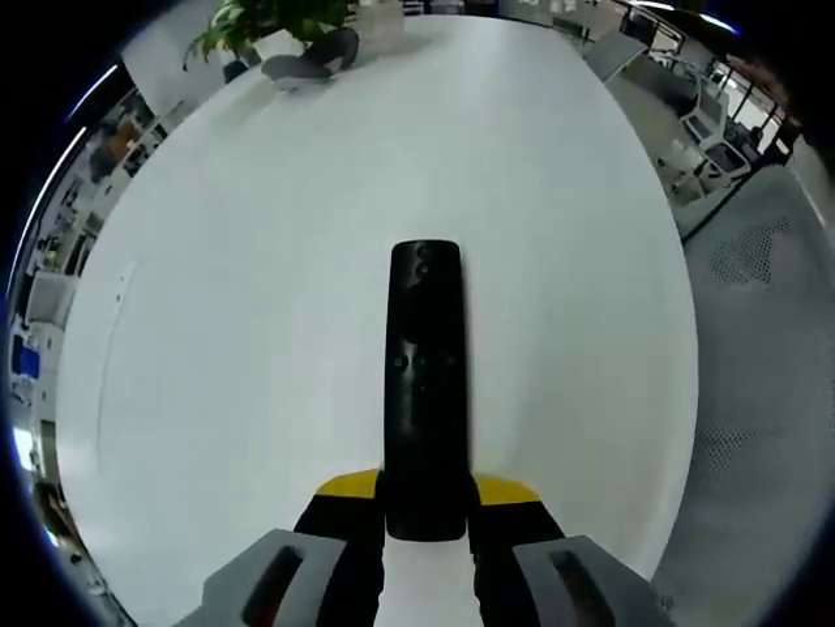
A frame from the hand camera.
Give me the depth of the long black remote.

0.115 meters

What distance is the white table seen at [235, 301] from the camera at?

0.156 meters

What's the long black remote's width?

0.035 meters

